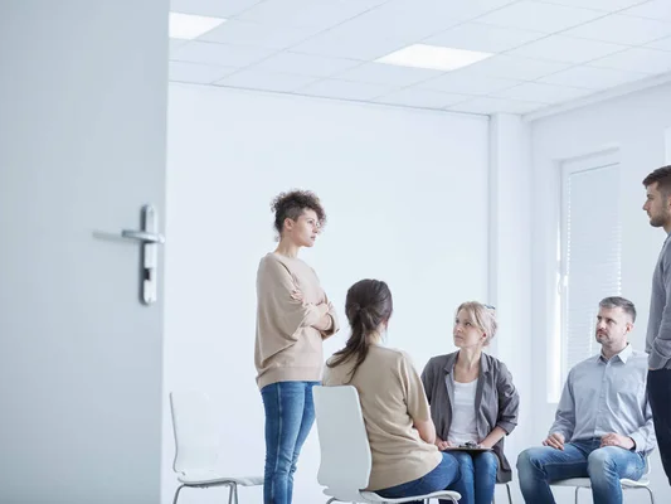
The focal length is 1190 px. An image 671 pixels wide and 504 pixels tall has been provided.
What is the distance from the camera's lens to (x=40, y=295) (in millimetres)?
2833

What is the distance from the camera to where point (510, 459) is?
8.42m

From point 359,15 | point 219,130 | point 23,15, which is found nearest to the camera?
point 23,15

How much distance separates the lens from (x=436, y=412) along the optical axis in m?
5.40

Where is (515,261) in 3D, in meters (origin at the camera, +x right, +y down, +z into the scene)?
(1.30, 0.07, 8.55)

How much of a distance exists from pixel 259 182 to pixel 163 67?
185 inches

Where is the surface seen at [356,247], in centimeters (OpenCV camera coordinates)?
(14, -3, 804)

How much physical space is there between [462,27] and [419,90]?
1.47 meters

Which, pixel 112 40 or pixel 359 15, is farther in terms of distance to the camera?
pixel 359 15

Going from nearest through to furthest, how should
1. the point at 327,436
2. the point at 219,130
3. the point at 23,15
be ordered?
the point at 23,15, the point at 327,436, the point at 219,130

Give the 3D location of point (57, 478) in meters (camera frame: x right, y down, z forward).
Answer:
(-0.66, 0.53, 2.82)

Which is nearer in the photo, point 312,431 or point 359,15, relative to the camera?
point 359,15

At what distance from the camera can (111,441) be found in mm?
2892

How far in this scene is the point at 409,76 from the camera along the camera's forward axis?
748 cm

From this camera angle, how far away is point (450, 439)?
535 centimetres

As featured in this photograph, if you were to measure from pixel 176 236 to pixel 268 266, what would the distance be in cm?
243

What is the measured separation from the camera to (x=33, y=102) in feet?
9.36

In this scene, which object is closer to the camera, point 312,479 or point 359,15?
point 359,15

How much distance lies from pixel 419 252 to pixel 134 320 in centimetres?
547

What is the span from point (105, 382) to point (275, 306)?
7.18 ft

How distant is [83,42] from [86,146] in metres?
0.26

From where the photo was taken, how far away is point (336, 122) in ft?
26.3

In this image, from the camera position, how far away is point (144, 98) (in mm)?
2985
